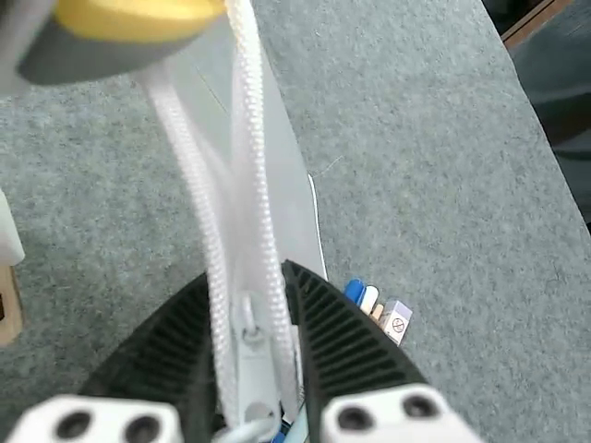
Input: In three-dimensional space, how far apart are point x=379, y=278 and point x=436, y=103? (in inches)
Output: 7 inches.
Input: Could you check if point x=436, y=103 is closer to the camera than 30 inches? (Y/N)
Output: Y.
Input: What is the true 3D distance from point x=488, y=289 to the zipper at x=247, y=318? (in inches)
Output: 12 inches.
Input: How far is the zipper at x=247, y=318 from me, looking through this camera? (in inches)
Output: 4 inches.
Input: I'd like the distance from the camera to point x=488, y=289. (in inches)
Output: 14 inches.
